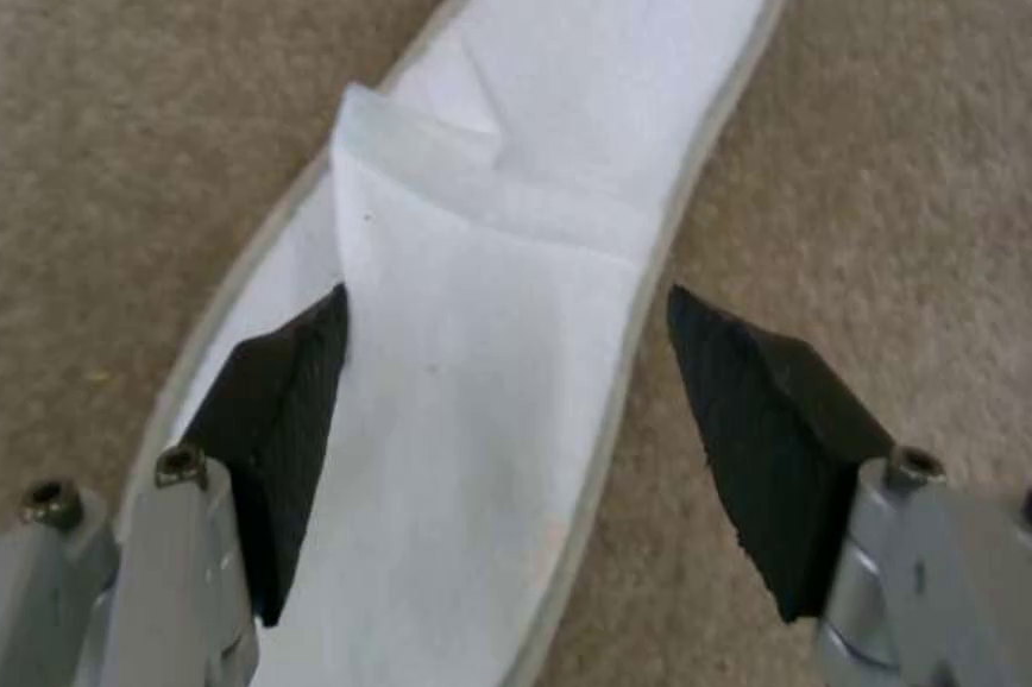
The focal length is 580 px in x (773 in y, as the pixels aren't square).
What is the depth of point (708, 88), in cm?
18.4
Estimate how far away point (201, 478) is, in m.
0.08
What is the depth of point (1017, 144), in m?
0.18
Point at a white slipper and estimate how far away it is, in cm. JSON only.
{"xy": [495, 210], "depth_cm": 16.7}
